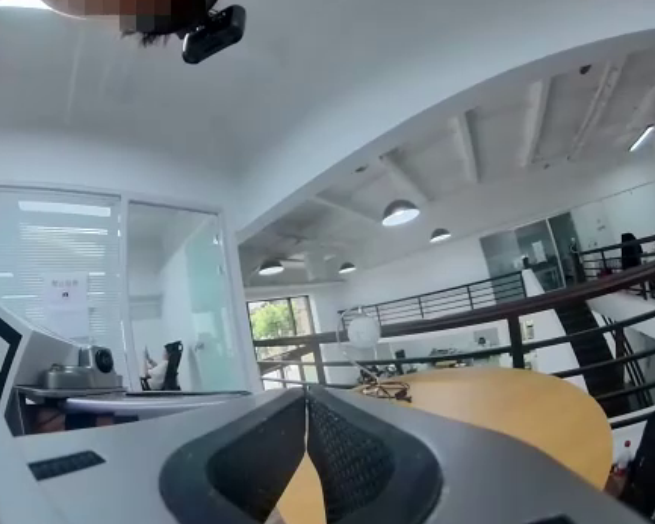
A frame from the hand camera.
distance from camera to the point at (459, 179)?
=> approx. 514 centimetres
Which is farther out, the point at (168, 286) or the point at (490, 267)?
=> the point at (490, 267)
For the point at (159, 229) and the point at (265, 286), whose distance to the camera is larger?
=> the point at (265, 286)
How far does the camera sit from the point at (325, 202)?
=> approx. 461 centimetres
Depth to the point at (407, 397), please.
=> approx. 80 centimetres
